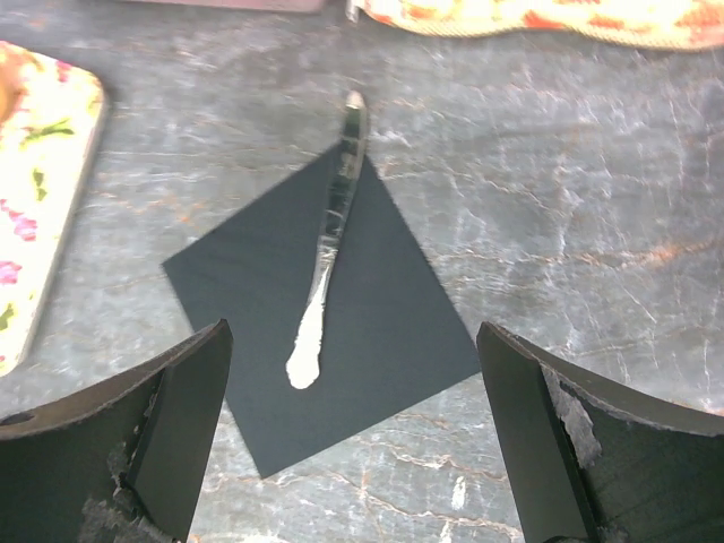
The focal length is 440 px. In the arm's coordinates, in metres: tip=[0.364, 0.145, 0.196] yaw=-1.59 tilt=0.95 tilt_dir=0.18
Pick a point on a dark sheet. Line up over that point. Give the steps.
Dark sheet: at (398, 345)
Going straight down, the gripper lands at: (423, 314)
Error right in the picture ≈ -0.019 m
Error up in the picture ≈ -0.022 m
Picture right, in the arm's axes = (cos(yaw), sin(yaw)) = (cos(-1.59), sin(-1.59)) = (-0.019, -1.000)
Picture up, in the arm's axes = (-sin(yaw), cos(yaw)) = (1.000, -0.019)
Move = error right × picture right + error up × picture up = -0.019 × (-0.019, -1.000) + (-0.022) × (1.000, -0.019) = (-0.022, 0.019) m
Goal = tip + move = (0.364, 0.145) + (-0.022, 0.019) = (0.342, 0.164) m
Length of the move = √((-0.022)² + 0.019²) = 0.029 m
Lined up to begin with (within 0.02 m)? 0.029 ≥ 0.02, so no
